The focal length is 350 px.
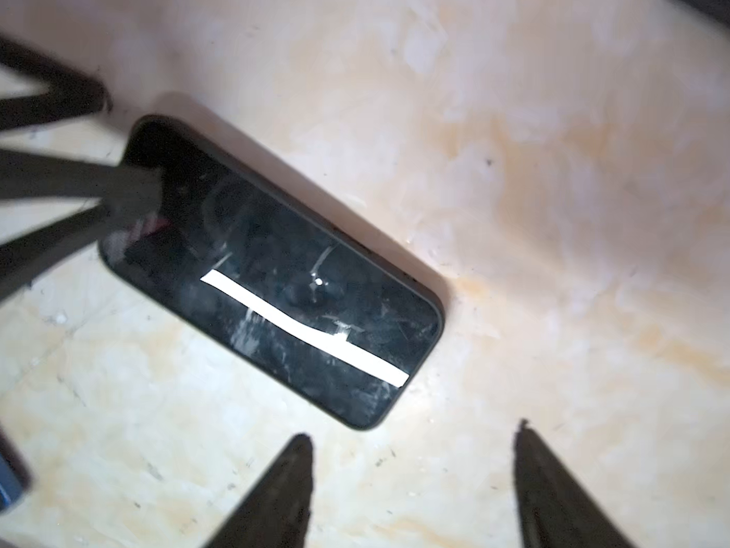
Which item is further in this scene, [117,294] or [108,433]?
[108,433]

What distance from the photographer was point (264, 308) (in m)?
0.165

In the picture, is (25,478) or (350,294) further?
(25,478)

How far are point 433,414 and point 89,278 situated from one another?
182mm

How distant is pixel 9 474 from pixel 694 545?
0.373 meters

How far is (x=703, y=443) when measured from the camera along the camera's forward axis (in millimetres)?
138

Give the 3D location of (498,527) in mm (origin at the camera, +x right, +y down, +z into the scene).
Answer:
(70, 121, 175)

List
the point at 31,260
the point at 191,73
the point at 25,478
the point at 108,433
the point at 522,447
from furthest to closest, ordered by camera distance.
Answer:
1. the point at 25,478
2. the point at 108,433
3. the point at 191,73
4. the point at 31,260
5. the point at 522,447

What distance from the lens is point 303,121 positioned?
147 millimetres

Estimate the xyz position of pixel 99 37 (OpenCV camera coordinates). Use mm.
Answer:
(-109, -93, 161)

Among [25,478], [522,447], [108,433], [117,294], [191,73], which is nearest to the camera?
[522,447]

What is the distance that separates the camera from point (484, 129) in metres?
0.130

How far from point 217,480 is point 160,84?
190 mm

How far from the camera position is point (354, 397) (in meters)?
0.166

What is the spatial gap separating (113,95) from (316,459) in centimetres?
18.5

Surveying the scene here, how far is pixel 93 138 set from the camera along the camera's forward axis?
17.4cm

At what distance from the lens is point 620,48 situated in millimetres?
111

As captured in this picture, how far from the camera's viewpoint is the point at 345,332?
6.24 inches

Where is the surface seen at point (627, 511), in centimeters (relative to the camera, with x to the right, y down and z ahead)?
(12.7, 10.7, 15.5)

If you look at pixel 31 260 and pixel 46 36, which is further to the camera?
pixel 46 36

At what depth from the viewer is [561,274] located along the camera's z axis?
0.136 m

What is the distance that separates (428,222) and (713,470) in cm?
16.6
